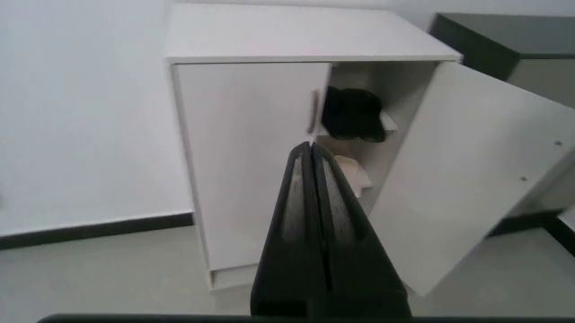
Depth ordering question: the spot at [205, 46] in front of the spot at [398, 66] relative to the camera? Reply YES or NO.
Answer:
YES.
What distance is the cabinet @ [296, 32] from the camera at? Reply in plain English.
Answer:
In this image, the depth of the cabinet @ [296, 32] is roughly 48.0 cm.
At what distance from the camera does the spot at [449, 218] appear? Reply in plain English.
Answer:
The distance between the camera and the spot at [449, 218] comes out to 62.2 cm.
Which has the larger distance to the camera, the spot at [531, 77] or the spot at [191, 259]? Reply in plain English.
Answer:
Of the spot at [531, 77] and the spot at [191, 259], the more remote from the camera is the spot at [191, 259].
Please give distance of the spot at [555, 35] from the cabinet @ [296, 32]. Reply in plain English.
Answer:
Measured point to point, the spot at [555, 35] and the cabinet @ [296, 32] are 61.1 cm apart.
Which one is more in the foreground, the spot at [555, 35] or the spot at [143, 279]? Reply in plain English.
Answer:
Between the spot at [555, 35] and the spot at [143, 279], the one that comes first in depth is the spot at [555, 35].
Quick check: how far is the spot at [191, 259] from the spot at [449, 218]? Reply in plain English.
Answer:
The distance from the spot at [191, 259] to the spot at [449, 218] is 76.3 cm.
